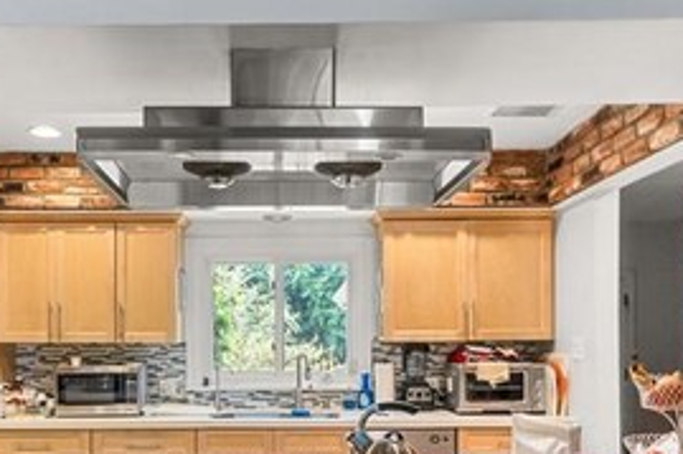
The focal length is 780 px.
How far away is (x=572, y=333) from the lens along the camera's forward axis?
4.66 metres

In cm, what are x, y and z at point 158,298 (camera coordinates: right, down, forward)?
(-113, 45, 475)

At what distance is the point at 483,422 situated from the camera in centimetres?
446

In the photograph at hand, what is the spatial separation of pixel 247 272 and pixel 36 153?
1.53m

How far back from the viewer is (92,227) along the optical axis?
15.6ft

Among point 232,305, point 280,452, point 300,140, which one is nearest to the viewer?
point 300,140

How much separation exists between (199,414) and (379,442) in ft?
8.81

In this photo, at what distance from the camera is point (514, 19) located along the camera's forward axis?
2195 millimetres

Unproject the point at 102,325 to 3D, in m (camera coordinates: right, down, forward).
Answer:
(-1.48, 0.62, 4.71)

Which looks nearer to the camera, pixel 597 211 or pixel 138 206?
pixel 138 206

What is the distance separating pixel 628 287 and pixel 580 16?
4.88 metres

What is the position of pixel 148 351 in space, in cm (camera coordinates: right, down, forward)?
(-128, 83, 503)

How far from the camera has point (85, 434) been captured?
14.2ft

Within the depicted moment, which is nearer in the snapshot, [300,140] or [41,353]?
[300,140]

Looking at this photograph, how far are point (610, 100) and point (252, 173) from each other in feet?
4.26

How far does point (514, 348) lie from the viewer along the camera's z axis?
5086mm

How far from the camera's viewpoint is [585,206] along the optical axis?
4.57 meters

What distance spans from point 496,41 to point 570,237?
2.67m

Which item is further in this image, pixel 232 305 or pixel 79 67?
pixel 232 305

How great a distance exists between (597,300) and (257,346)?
2.16m

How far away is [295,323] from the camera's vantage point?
5.24 meters

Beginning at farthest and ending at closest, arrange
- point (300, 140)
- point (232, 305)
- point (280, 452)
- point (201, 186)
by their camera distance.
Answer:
point (232, 305) > point (280, 452) > point (201, 186) > point (300, 140)

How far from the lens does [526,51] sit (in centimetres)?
240
